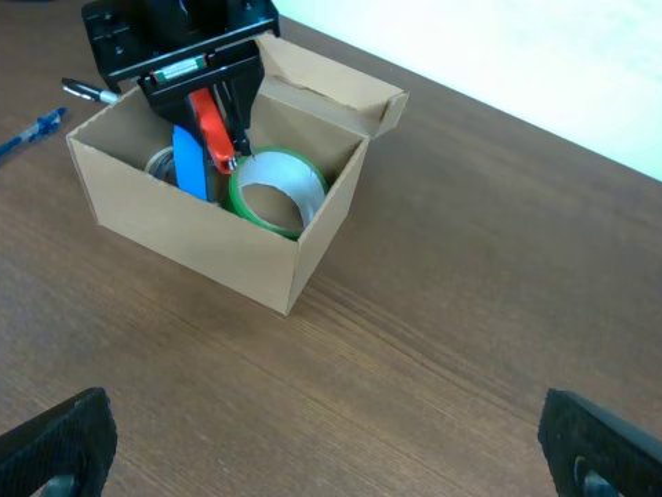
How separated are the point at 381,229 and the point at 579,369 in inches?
8.73

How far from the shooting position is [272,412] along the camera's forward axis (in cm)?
33.2

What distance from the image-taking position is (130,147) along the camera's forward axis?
39.1 centimetres

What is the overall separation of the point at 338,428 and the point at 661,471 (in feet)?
0.96

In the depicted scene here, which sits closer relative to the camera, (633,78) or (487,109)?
(633,78)

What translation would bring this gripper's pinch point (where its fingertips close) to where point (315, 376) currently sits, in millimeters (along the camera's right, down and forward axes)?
(-12, 66, 259)

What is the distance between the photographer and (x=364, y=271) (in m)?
0.42

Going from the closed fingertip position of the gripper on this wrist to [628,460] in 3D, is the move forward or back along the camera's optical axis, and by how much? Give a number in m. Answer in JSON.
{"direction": "back", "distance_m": 0.026}

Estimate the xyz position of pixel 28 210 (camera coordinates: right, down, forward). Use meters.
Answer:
(-0.272, -0.034, 0.399)

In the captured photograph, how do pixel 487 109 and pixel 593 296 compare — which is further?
pixel 487 109

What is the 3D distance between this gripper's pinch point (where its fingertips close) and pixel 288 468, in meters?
0.25

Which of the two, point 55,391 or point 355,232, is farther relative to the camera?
point 355,232

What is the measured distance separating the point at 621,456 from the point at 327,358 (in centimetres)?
30.4

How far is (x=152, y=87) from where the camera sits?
0.828 feet

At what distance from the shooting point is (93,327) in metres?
0.35

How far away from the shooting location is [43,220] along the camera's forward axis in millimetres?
396

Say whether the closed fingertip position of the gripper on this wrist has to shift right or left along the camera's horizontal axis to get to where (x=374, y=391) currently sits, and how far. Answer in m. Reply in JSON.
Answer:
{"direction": "right", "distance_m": 0.035}

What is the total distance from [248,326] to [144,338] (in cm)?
8.1

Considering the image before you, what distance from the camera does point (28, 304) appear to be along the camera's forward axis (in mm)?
348

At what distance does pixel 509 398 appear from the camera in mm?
371

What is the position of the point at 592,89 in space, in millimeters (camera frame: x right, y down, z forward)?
(331, -202, 560)

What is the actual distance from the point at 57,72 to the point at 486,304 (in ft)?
1.78

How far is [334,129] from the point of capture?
387 millimetres

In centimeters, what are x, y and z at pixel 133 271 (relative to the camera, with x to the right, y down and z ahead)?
(-16.9, 1.9, 38.1)

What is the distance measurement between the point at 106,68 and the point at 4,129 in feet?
0.99

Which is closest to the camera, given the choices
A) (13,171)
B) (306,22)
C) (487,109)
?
(13,171)

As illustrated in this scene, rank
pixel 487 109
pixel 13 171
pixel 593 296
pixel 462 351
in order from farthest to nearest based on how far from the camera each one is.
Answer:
pixel 487 109 > pixel 593 296 > pixel 13 171 > pixel 462 351
